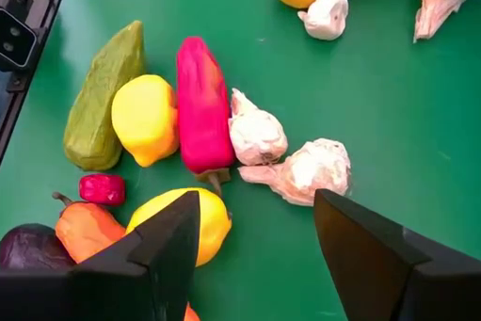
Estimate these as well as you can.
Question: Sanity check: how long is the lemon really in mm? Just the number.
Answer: 67

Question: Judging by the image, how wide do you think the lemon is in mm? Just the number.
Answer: 45

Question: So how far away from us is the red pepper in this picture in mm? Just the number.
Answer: 212

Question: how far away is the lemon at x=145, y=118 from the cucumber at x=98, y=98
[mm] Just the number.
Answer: 52

